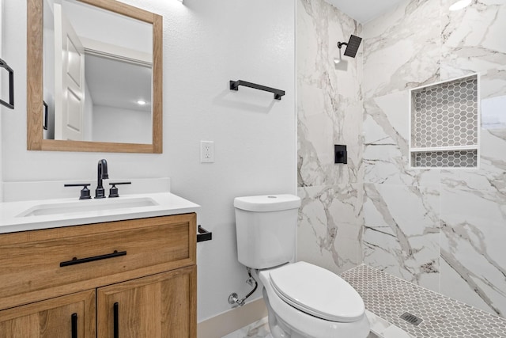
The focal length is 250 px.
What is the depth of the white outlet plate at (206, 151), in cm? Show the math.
Opposite edges: (207, 140), (207, 163)
Actual span ≈ 12.8 cm
Apparent span = 163 - 140 = 23 px
Distance from the camera = focal length × actual span / apparent span = 250 × 12.8 / 23 = 139.1 cm
